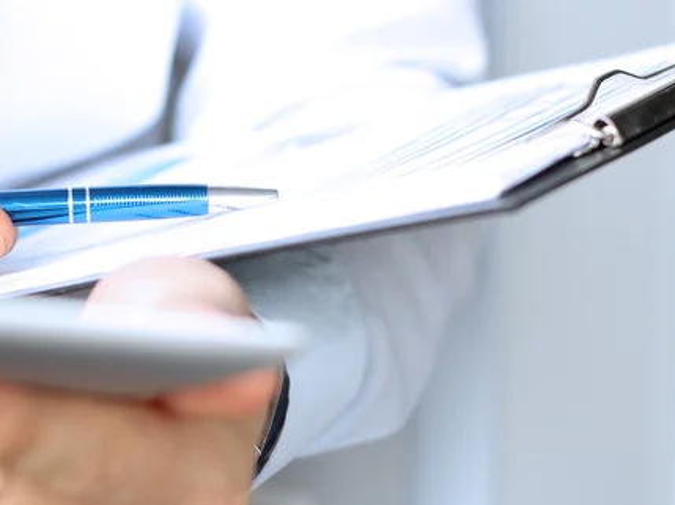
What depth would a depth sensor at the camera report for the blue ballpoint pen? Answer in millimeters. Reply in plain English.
Roughly 446 mm.
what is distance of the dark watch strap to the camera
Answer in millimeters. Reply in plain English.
Around 452 mm.
